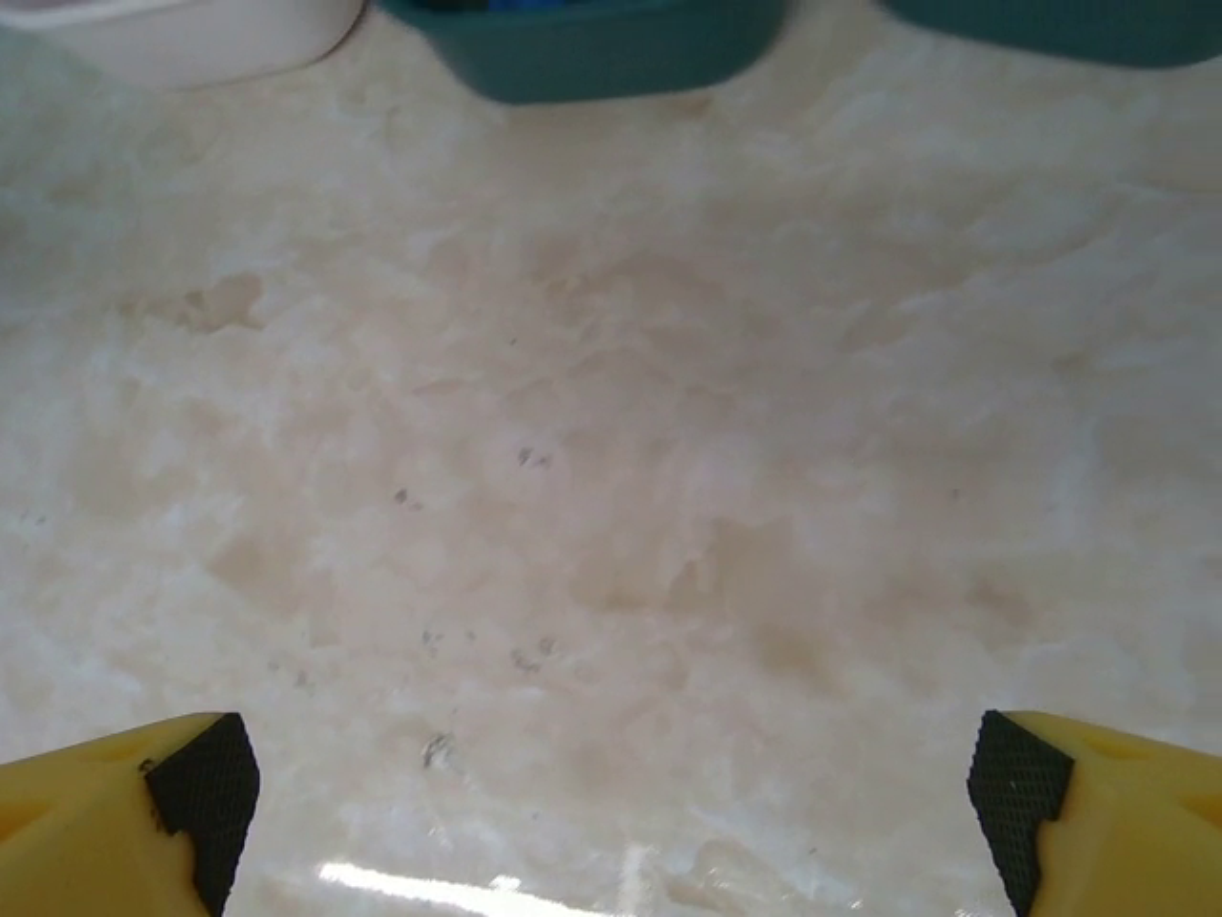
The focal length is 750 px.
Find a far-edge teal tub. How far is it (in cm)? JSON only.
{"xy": [592, 48], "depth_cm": 27.0}
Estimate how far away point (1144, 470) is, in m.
0.241
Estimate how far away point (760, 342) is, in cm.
27.5
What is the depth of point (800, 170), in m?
0.282
